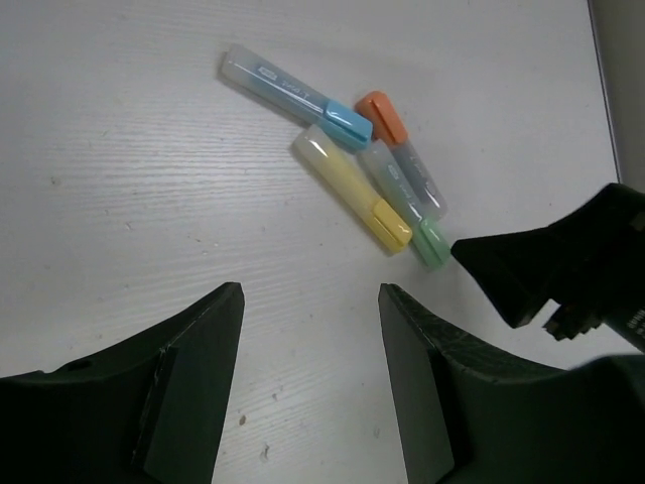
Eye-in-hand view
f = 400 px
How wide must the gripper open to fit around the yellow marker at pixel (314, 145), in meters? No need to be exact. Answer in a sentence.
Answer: The yellow marker at pixel (314, 145) has a width of 0.02 m.
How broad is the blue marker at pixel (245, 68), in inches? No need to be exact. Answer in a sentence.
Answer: To grasp the blue marker at pixel (245, 68), the gripper must open about 1 in.
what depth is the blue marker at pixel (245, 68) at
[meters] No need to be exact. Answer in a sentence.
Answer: The distance from the camera to the blue marker at pixel (245, 68) is 0.26 m.
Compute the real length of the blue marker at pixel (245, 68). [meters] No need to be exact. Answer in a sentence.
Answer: Physically, the blue marker at pixel (245, 68) is about 0.12 m in length.
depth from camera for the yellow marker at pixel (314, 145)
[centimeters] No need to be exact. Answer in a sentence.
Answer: From the viewpoint of this photo, the yellow marker at pixel (314, 145) is 28 cm away.
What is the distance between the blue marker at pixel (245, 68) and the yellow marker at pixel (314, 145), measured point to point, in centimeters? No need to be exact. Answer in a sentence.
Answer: The distance from the blue marker at pixel (245, 68) to the yellow marker at pixel (314, 145) is 7 cm.
